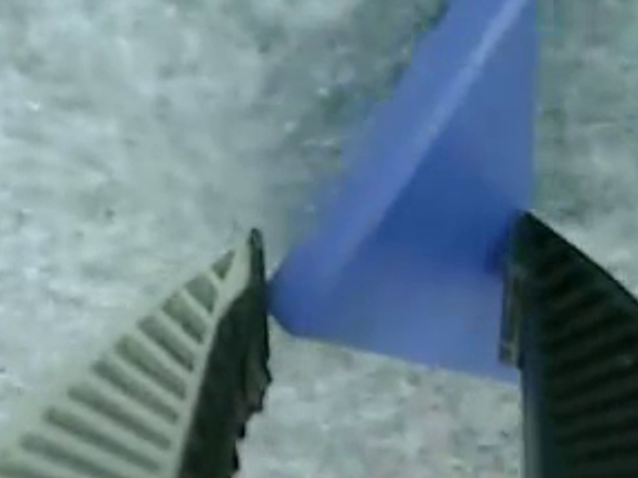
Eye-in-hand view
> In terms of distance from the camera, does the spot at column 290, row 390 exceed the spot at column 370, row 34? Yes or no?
yes
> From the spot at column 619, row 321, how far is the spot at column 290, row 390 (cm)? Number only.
6.1
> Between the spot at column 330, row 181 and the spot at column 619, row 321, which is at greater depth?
spot at column 330, row 181
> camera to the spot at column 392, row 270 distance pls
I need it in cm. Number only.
12.0
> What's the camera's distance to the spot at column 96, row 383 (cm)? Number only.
10.0
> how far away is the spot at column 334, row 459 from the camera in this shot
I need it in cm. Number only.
16.3
